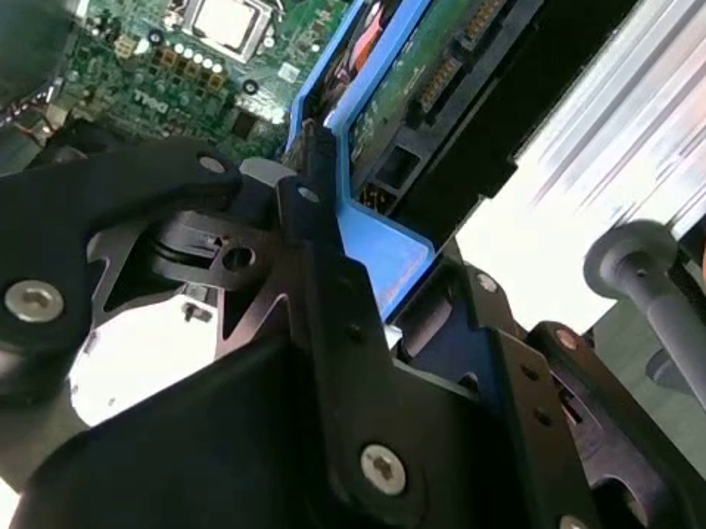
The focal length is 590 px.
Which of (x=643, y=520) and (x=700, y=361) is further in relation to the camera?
(x=700, y=361)

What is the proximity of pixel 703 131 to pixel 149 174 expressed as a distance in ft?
1.647

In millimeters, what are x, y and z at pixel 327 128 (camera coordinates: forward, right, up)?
(155, -7, 37)

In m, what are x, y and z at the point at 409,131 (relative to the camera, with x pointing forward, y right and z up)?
(0.129, 0.012, 0.029)

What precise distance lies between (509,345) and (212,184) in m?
0.059

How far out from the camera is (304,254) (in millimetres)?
92

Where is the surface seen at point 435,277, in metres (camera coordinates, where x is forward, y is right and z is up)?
(0.134, 0.019, -0.003)

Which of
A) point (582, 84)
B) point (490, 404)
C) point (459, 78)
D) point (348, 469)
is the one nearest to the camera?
point (348, 469)

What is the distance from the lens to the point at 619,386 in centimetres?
11.6

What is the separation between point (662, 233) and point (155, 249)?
521 mm

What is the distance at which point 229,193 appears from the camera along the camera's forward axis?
0.349ft

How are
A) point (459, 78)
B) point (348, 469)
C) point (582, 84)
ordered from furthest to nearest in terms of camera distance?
point (582, 84)
point (459, 78)
point (348, 469)

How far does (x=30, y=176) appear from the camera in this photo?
81 mm

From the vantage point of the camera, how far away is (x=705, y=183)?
1.640ft

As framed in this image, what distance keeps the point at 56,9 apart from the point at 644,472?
1.329 feet

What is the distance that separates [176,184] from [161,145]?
0.012 m

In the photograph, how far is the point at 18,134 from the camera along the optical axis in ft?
1.228

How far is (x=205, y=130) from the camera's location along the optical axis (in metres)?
0.437

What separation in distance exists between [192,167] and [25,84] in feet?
1.118

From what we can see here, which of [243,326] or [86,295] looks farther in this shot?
[243,326]

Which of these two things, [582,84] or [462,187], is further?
[582,84]

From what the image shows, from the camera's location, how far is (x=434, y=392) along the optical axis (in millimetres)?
91

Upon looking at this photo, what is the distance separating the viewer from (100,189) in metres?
0.086
